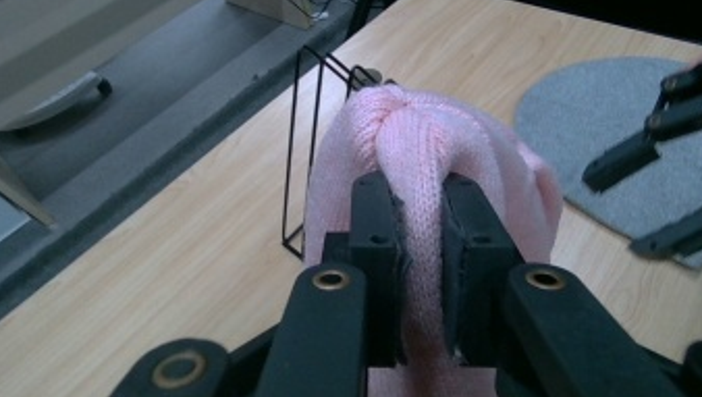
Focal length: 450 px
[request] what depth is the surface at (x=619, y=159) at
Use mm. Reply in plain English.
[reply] The surface at (x=619, y=159) has a depth from the camera of 251 mm.
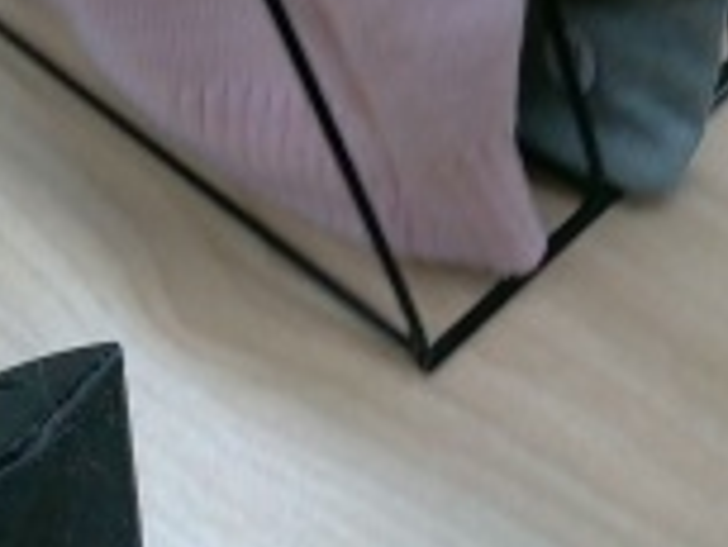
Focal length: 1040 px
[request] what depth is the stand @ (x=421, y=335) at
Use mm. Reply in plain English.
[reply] The stand @ (x=421, y=335) has a depth from the camera of 225 mm.
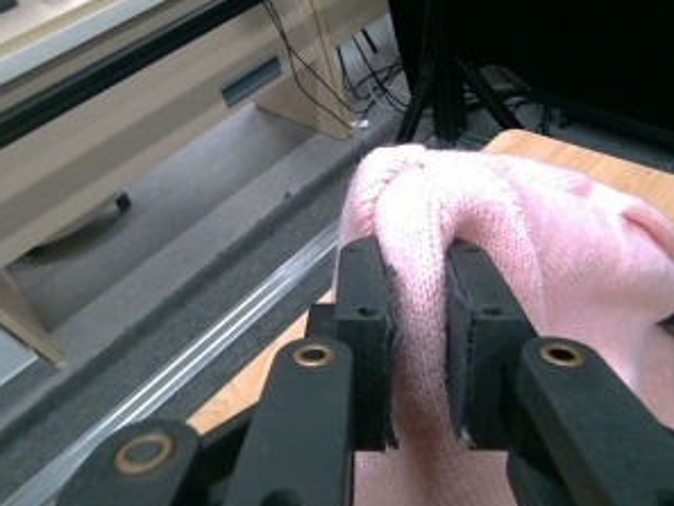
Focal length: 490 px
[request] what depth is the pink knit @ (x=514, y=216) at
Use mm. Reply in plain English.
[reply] The pink knit @ (x=514, y=216) has a depth from the camera of 116 mm.
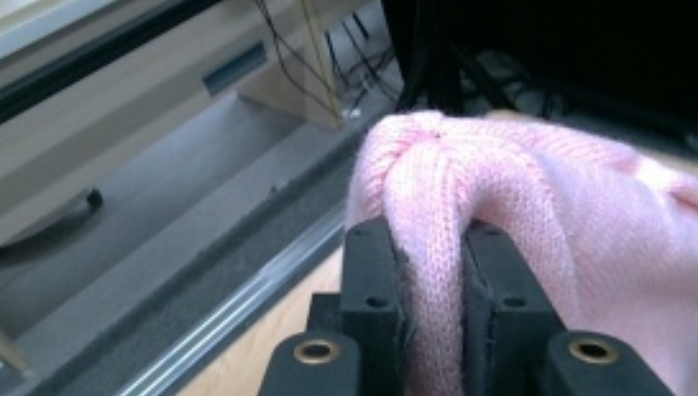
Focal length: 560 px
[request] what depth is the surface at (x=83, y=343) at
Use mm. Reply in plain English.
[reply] The surface at (x=83, y=343) has a depth from the camera of 1421 mm.
